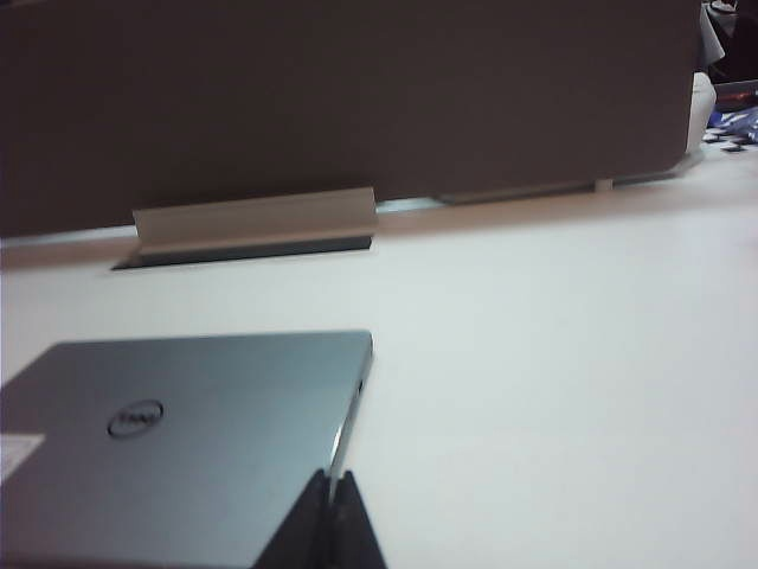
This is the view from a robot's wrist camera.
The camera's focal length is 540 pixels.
How far must I push the gripper forward so the fingertips line up with the laptop at pixel [178, 458]? Roughly is fine.
about 0.18 meters

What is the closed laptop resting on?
The closed laptop is resting on a white tabletop.

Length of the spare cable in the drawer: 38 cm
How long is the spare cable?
38 cm

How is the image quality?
Slightly soft and grainy.

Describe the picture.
A closed grey Dell laptop lies on a white surface in front of a wide dark panel, with dark gripper tips at the bottom edge and some clutter at the upper right.

Determine the left-right offset of the laptop at pixel [178, 458] from the fingertips. Roughly is fine.
left 0.13 meters

